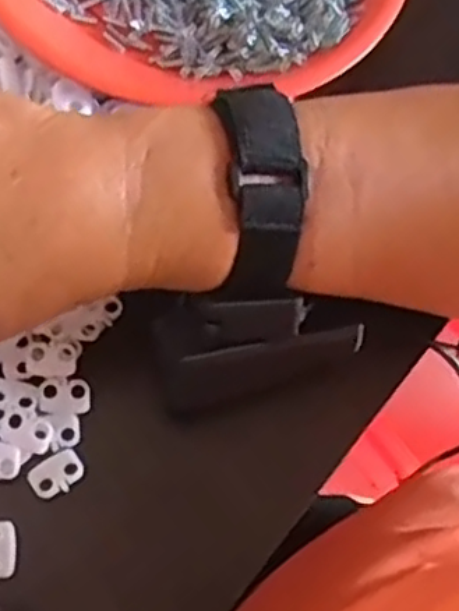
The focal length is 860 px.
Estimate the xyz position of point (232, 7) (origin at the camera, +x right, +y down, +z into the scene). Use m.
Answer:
(0.001, -0.129, 0.373)

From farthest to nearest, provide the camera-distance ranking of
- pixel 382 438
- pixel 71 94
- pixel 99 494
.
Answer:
pixel 382 438
pixel 71 94
pixel 99 494

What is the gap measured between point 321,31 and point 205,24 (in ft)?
0.163

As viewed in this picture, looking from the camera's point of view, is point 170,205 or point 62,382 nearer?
point 170,205

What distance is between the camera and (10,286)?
0.271m

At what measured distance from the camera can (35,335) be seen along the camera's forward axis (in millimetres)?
318

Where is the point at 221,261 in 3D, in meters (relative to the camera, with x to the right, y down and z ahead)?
(-0.003, -0.014, 0.277)

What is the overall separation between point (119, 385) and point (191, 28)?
0.527 feet

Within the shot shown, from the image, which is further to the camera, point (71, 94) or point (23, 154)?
point (71, 94)

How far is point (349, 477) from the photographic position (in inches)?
38.35

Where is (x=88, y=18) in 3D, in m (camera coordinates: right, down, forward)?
(-0.062, -0.126, 0.373)

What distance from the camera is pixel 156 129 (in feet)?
0.906

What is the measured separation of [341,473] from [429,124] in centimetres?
73.0

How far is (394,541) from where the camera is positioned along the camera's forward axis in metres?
0.381

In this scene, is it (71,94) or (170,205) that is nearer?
(170,205)

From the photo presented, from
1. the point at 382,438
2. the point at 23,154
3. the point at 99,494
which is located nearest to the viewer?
the point at 23,154

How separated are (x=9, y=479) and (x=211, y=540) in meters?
0.075

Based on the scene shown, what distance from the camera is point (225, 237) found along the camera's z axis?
0.273 meters

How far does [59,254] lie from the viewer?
0.268m

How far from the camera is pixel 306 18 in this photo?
1.212 feet

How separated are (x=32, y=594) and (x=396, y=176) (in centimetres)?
18.6

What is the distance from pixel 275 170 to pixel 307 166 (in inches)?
0.52

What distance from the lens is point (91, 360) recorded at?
1.054 ft
